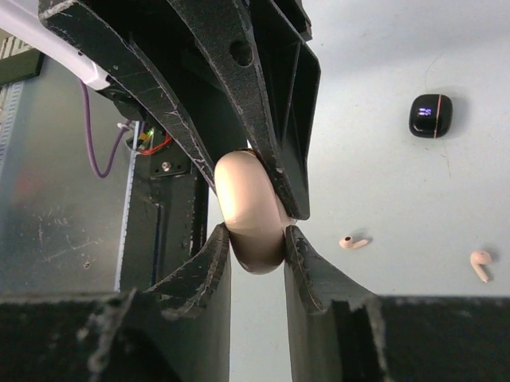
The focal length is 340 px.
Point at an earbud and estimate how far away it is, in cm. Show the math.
Pixel: (481, 259)
Edges: (481, 251), (481, 279)
Apparent size = 279 − 251 = 28 px
True size ≈ 2.9 cm
Distance = focal length × true size ÷ apparent size = 340 × 2.9 ÷ 28 = 35.2 cm
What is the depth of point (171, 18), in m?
0.131
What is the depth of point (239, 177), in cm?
13.6
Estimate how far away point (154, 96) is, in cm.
14.0
